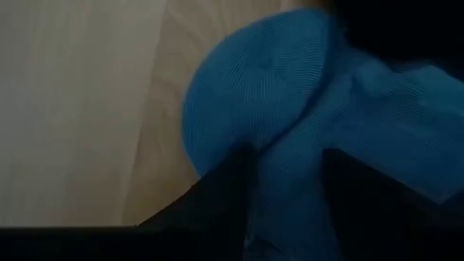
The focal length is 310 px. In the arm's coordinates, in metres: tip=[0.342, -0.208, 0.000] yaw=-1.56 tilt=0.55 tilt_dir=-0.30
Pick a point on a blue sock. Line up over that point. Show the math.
Blue sock: at (267, 98)
Spot straight below the gripper: (289, 164)
Offset right in the image ≈ -0.012 m
Offset up in the image ≈ 0.019 m
Image right, in the arm's axes = (cos(yaw), sin(yaw)) = (cos(-1.56), sin(-1.56)) = (0.011, -1.000)
Image up, in the arm's axes = (-sin(yaw), cos(yaw)) = (1.000, 0.011)
Move = offset right × image right + offset up × image up = -0.012 × (0.011, -1.000) + 0.019 × (1.000, 0.011) = (0.019, 0.012) m
Goal = tip + move = (0.342, -0.208) + (0.019, 0.012) = (0.361, -0.196) m
Length of the move = √(0.019² + 0.012²) = 0.022 m
Lined up to begin with (within 0.02 m)? 0.022 ≥ 0.02, so no
